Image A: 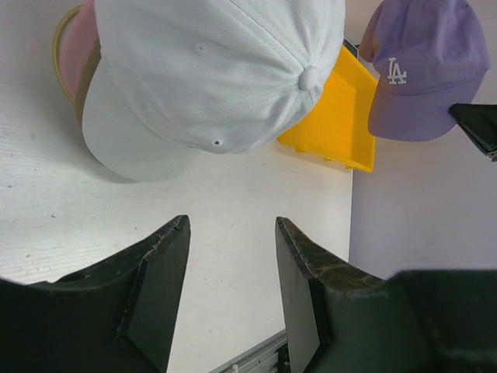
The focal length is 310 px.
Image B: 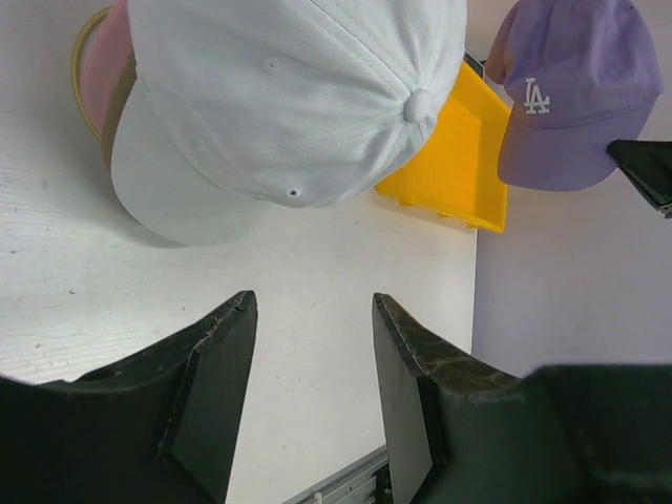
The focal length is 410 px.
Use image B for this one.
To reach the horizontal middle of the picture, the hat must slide right.
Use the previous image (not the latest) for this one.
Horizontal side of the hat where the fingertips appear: right
